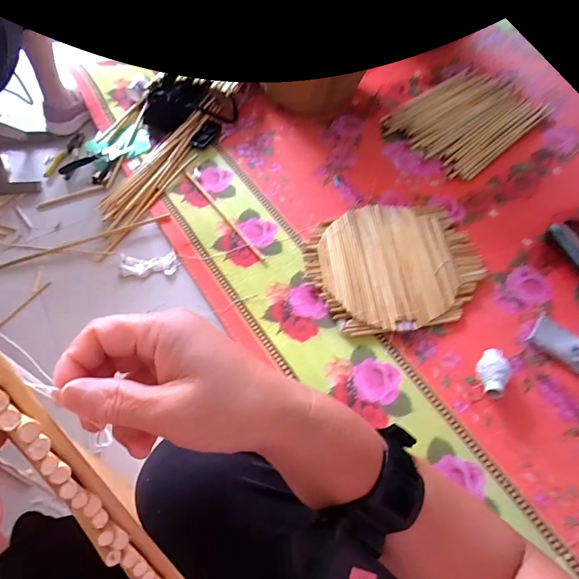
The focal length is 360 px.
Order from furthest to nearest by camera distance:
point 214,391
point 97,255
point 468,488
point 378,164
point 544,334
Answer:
point 378,164 → point 97,255 → point 544,334 → point 468,488 → point 214,391

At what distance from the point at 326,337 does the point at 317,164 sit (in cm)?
51.9

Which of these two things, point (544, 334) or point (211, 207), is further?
point (211, 207)

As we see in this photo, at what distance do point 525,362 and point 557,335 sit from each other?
0.284 feet

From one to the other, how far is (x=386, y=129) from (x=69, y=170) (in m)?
0.916

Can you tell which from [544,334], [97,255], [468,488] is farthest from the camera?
[97,255]

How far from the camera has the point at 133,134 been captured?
1075 mm

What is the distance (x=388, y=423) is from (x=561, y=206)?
73.7 cm

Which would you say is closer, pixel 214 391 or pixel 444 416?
pixel 214 391

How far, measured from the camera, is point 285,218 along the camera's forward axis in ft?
3.134

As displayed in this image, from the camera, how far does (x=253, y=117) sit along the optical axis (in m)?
1.128

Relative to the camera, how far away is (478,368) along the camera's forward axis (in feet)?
2.416

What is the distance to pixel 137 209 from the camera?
0.953 meters

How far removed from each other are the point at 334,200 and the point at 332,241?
147 millimetres

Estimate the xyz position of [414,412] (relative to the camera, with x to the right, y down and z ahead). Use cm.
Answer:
(24.9, 24.3, 72.3)

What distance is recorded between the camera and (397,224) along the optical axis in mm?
910

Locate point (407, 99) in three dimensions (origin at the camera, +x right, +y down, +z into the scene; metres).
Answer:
(0.379, -0.611, 1.170)

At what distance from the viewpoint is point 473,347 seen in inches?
30.83

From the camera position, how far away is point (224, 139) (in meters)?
1.069

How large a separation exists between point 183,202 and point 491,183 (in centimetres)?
83.9

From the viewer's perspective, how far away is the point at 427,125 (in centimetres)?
108.6

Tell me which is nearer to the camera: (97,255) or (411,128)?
(97,255)

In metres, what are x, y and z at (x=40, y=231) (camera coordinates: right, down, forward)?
(-0.642, -0.148, 0.938)
